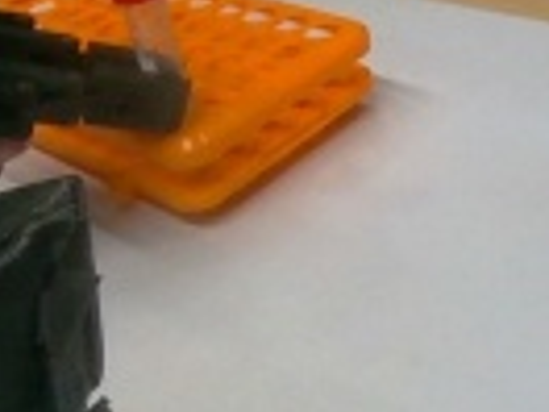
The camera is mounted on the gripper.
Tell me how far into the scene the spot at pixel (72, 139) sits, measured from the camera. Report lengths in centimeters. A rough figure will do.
Around 46 cm.
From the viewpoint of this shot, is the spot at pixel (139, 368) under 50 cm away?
Yep
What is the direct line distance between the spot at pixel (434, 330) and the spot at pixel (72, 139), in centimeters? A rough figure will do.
Close to 21 cm.
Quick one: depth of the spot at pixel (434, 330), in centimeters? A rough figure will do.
Its depth is about 33 cm.
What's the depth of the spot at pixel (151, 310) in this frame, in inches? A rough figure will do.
Roughly 15 in from the viewpoint.
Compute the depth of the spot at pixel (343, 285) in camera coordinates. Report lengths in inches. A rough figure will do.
14 in.
